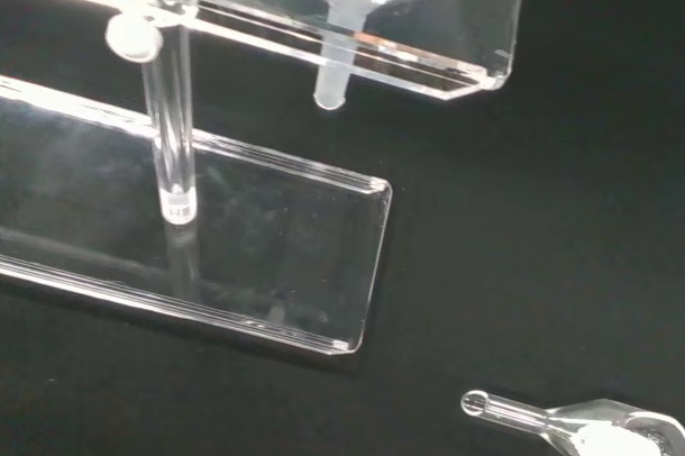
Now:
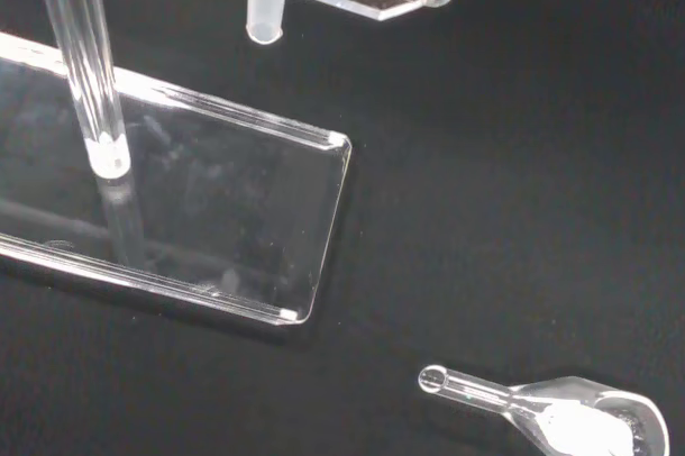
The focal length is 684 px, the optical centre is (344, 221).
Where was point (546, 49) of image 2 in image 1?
[565, 96]
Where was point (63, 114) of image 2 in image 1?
[136, 168]
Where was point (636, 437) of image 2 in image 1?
[664, 455]
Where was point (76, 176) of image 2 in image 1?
[146, 223]
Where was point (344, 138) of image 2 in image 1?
[384, 183]
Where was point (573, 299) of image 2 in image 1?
[600, 327]
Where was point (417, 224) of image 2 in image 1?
[453, 259]
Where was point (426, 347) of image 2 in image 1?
[465, 373]
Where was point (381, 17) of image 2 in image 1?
[445, 97]
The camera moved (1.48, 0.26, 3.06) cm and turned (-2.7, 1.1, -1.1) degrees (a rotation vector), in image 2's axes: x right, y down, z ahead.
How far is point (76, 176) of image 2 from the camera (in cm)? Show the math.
Same point in image 1: (146, 223)
Lens distortion: small
With the camera's turn undone = (146, 223) rotated by (2.7, -1.1, 1.1) degrees = (132, 187)
Parallax in x = 132 − 76 = 56 px
Pixels from centre = 132 − 344 = -212 px
Depth = (focal length × move right − pixels from centre × move ahead) / parallax = (684 × 1.48 − (-212) × 3.06) / 56 = (1012.32 − (-648.72)) / 56 = 1661.04 / 56 = 29.7 cm
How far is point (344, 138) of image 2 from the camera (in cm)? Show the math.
Same point in image 1: (384, 183)
Lens distortion: small
With the camera's turn undone = (384, 183) rotated by (2.7, -1.1, 1.1) degrees = (372, 151)
Parallax in x = 372 − 344 = 28 px
Pixels from centre = 372 − 344 = 28 px
Depth = (focal length × move right − pixels from centre × move ahead) / parallax = (684 × 1.48 − 28 × 3.06) / 28 = (1012.32 − 85.68) / 28 = 926.64 / 28 = 33.1 cm
